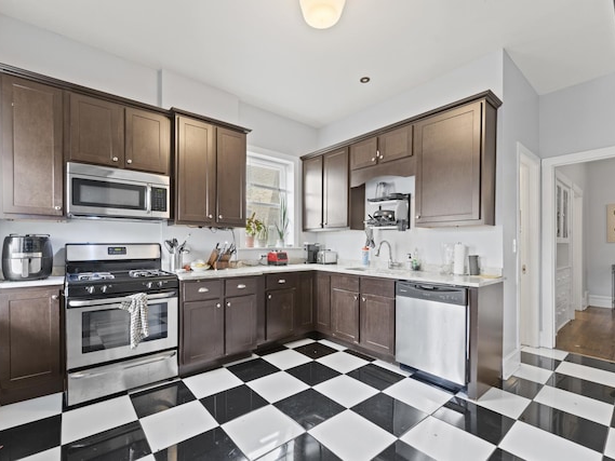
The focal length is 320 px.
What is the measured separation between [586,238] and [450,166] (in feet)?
16.7

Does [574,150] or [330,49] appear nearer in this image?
[330,49]

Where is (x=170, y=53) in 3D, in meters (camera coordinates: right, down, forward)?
(-1.31, -1.69, 3.03)

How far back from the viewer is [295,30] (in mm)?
2723

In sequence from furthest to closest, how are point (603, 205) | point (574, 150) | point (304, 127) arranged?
point (603, 205), point (304, 127), point (574, 150)

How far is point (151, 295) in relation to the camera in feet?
8.69

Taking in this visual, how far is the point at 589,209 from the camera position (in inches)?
244

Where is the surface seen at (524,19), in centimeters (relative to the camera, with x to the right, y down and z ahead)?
(173, -168, 262)

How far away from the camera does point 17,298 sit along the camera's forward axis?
2.23 m

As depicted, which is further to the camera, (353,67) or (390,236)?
(390,236)

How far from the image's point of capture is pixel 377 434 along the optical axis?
2043 mm

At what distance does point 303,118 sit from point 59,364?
3921 mm

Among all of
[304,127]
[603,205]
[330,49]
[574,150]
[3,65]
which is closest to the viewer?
[3,65]

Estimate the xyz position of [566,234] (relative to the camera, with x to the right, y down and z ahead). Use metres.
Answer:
(3.84, 0.06, 4.90)

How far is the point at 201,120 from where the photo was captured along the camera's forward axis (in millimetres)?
3307

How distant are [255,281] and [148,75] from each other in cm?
240

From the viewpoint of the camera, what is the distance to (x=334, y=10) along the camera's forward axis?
1.98m

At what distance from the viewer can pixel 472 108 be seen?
114 inches

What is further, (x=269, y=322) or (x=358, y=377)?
(x=269, y=322)

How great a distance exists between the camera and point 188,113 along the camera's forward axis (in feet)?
10.5

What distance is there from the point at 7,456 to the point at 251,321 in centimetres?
192

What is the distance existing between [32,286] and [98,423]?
1082 millimetres

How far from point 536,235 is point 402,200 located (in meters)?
1.61
